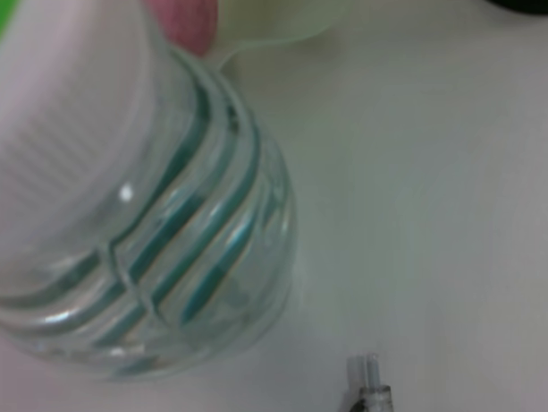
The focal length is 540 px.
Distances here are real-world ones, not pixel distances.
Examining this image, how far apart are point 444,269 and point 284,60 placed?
0.107 metres

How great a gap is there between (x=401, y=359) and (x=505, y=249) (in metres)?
0.058

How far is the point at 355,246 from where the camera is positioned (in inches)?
8.35

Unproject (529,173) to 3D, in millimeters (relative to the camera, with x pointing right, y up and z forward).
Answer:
(100, 13, 217)

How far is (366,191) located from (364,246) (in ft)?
0.073

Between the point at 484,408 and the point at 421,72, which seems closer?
the point at 484,408

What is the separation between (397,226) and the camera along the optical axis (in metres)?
0.214

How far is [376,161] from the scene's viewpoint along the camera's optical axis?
22.0 cm

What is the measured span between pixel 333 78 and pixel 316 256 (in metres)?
0.076

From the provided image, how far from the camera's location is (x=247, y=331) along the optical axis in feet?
0.677

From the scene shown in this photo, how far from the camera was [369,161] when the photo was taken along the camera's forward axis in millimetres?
220

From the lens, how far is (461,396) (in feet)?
0.651

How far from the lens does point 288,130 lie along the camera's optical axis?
0.736ft

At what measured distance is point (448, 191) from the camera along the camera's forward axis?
0.216 meters

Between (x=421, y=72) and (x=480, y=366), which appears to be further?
(x=421, y=72)

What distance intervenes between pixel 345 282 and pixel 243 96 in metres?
0.088

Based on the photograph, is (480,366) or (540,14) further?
(540,14)

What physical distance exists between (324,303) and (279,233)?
0.032 meters

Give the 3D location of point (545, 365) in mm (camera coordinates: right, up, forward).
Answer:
(98, -58, 200)

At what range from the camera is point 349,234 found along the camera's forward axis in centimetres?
21.3

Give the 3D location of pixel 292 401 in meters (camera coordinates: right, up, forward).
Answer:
(0.007, -0.071, 0.200)
